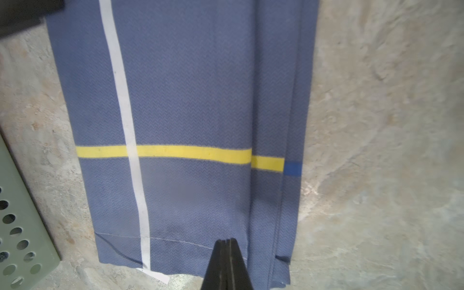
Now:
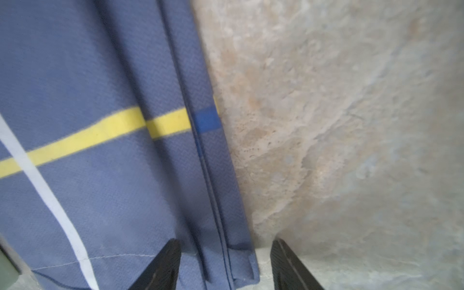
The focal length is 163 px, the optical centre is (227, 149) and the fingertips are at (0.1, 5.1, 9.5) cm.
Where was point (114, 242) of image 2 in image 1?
[177, 229]
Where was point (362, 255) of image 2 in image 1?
[355, 258]
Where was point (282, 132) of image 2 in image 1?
[305, 168]
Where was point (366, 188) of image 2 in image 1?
[359, 211]
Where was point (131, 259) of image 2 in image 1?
[188, 246]
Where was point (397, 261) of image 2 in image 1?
[379, 264]
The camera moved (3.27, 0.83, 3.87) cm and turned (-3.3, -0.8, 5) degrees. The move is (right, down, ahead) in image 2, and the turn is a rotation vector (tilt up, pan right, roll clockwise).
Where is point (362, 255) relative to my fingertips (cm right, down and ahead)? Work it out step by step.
Match in image 1: (355, 258)
Lens distortion: small, but non-square pixels can throw off triangulation
Depth ≈ 8.7 cm
Right of the camera ≈ 7.3 cm
Down from the camera ≈ 5.3 cm
From the fingertips = (right, down, depth) − fingertips = (7.3, 5.3, 8.7) − (0.1, 5.1, 9.5) = (7.2, 0.2, -0.8) cm
If I closed now, would that point be between the fingertips? no
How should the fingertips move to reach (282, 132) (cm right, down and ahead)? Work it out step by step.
Match in image 1: (305, 168)
Lens distortion: small
With the camera's turn undone = (305, 168) rotated by (3.3, 0.8, -5) degrees = (308, 152)
Parallax in x = 308 − 282 = 26 px
Pixels from centre = 308 − 227 = 81 px
Depth = (focal length × move right − pixels from centre × move ahead) ÷ parallax = (163 × 3.27 − 81 × 3.87) ÷ 26 = (533.01 − 313.47) ÷ 26 = 219.54 ÷ 26 = 8.4 cm
Right of the camera = (x − centre x) × depth ÷ focal length = (282 − 227) × 8.4 ÷ 163 = 2.8 cm
Down from the camera = (y − centre y) × depth ÷ focal length = (132 − 149) × 8.4 ÷ 163 = -0.9 cm
From the fingertips = (right, down, depth) − fingertips = (2.8, -0.9, 8.4) − (0.1, 5.1, 9.5) = (2.7, -6.0, -1.1) cm
If I closed now, would that point be between the fingertips? no
